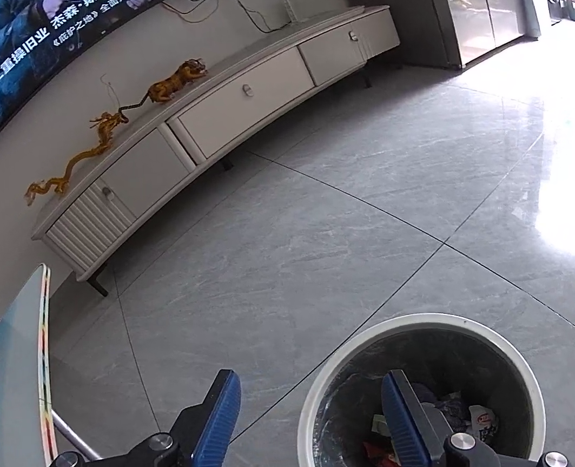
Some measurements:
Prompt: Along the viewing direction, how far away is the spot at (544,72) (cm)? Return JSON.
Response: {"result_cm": 110.6}

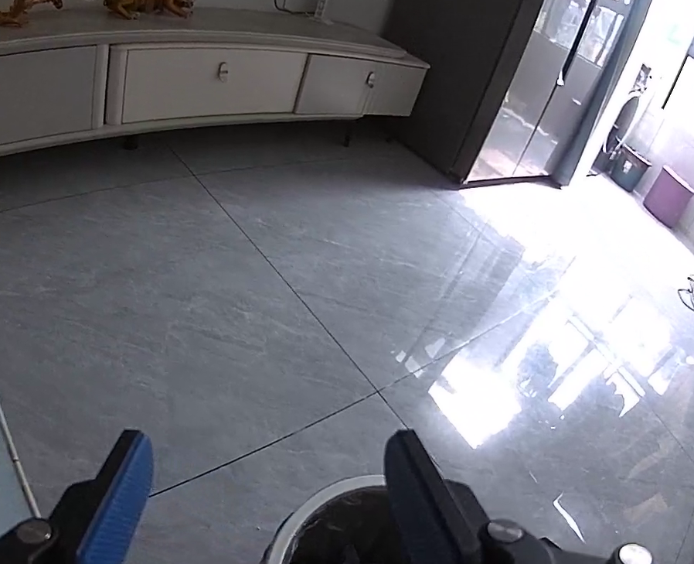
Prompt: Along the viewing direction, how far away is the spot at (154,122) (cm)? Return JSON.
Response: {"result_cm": 115.3}

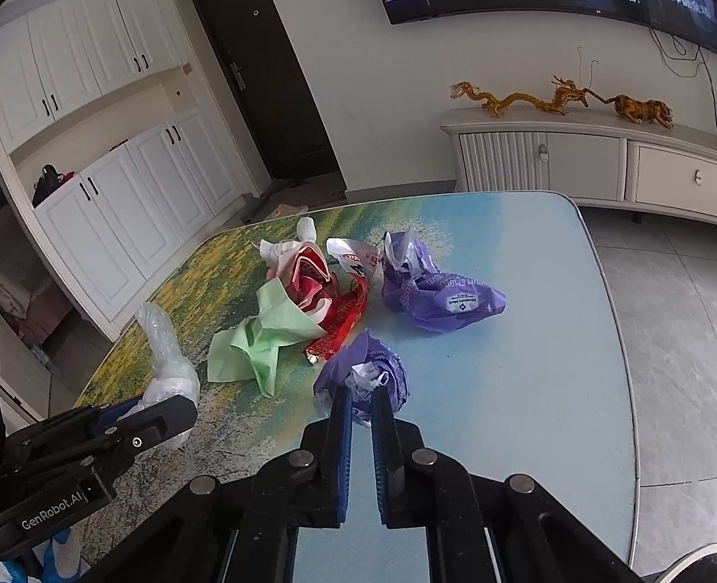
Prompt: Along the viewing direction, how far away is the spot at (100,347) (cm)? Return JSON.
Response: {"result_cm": 145.3}

